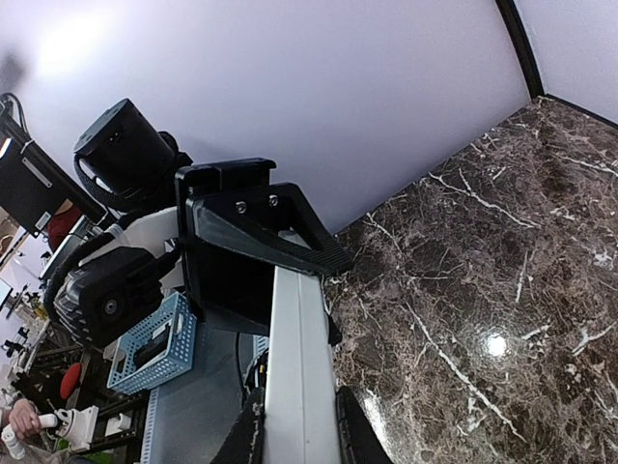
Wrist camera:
I want the one farther from the camera, the spot at pixel column 390, row 391 or the spot at pixel column 495, row 216. -> The spot at pixel column 495, row 216
How far back from the lens is the spot at pixel column 572, row 87? A rough figure will do. -> 19 inches
Estimate the distance from the camera to the spot at pixel column 321, row 20. A rough figure will do. -> 21 inches
